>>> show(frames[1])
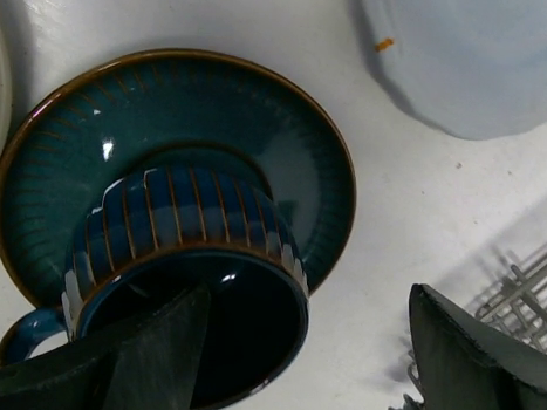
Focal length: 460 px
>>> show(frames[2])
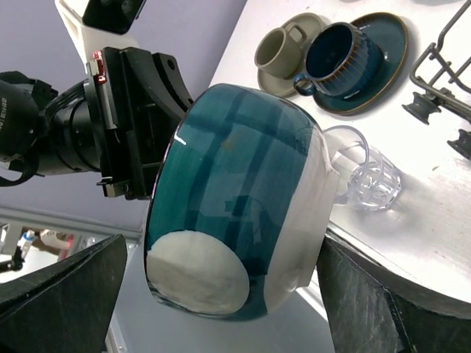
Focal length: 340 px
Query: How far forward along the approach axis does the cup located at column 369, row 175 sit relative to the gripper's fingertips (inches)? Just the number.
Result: 8.0
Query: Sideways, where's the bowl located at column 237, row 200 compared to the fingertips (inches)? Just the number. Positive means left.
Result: -0.3
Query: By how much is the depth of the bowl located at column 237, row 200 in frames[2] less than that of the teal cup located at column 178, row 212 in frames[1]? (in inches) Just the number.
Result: 1.0
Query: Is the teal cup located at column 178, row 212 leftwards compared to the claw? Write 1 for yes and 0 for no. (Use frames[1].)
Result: 1
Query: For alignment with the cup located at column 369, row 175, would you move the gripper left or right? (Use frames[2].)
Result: right
